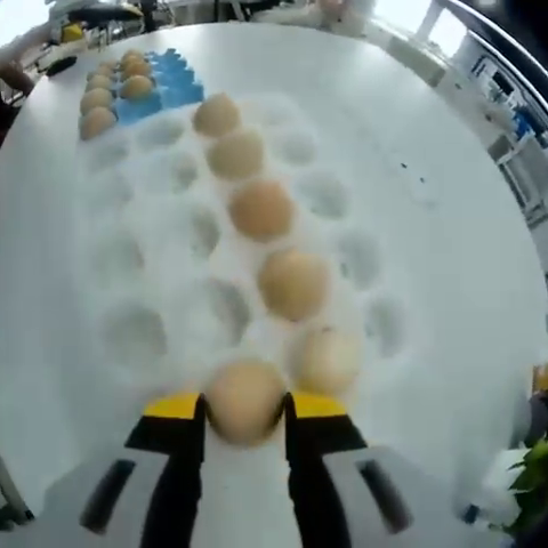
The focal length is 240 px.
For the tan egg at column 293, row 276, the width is 42 millimeters.
